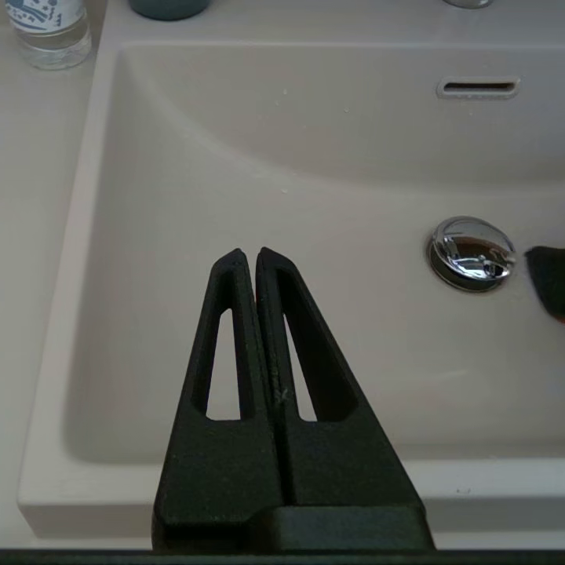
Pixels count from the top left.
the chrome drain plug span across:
2.8 in.
